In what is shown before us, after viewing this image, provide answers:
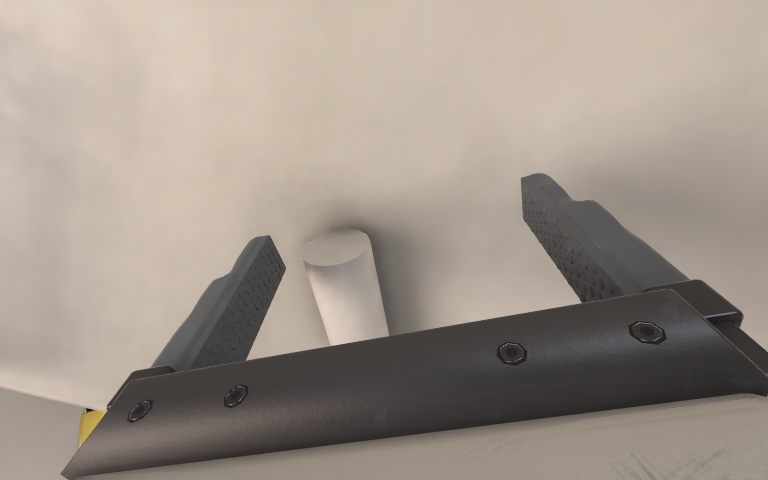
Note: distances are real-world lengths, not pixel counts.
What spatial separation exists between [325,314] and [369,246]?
0.145 ft

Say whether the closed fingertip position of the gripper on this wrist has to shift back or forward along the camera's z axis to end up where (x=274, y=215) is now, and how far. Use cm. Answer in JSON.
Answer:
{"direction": "forward", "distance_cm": 3.5}

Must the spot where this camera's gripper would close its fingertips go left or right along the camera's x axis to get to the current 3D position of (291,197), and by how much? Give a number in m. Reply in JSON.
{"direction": "left", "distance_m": 0.054}

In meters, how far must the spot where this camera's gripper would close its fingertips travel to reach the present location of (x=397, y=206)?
0.036

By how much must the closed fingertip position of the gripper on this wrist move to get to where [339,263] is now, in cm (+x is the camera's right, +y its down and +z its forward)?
(-2.5, 1.7, 0.9)

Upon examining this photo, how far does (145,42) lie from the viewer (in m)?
0.146

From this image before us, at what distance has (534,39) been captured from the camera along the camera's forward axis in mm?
147

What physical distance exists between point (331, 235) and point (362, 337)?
5.8cm

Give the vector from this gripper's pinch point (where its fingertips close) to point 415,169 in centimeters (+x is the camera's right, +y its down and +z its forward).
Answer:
(1.2, -3.0, 2.3)

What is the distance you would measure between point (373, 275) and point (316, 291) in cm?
3.1

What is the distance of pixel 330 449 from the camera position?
0.167 feet

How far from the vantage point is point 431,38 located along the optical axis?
0.147 meters

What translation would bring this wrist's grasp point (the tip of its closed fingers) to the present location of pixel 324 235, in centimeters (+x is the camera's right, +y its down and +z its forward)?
(-3.7, 0.4, 3.7)

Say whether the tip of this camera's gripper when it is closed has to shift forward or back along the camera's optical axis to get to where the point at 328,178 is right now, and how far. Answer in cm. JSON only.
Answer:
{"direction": "forward", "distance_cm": 2.5}

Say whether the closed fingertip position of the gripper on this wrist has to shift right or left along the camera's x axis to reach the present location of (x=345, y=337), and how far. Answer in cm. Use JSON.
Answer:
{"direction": "left", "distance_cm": 2.5}

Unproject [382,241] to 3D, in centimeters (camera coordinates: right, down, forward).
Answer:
(-0.1, 0.1, 19.7)

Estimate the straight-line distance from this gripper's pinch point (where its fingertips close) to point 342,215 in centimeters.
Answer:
4.5

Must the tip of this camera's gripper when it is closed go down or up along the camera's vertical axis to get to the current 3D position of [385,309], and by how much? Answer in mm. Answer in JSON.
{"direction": "down", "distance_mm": 51}

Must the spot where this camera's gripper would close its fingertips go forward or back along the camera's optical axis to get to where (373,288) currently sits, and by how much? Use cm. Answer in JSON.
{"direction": "forward", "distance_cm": 2.8}

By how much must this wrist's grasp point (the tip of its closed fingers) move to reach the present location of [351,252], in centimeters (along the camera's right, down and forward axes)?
(-2.0, 1.2, 1.7)
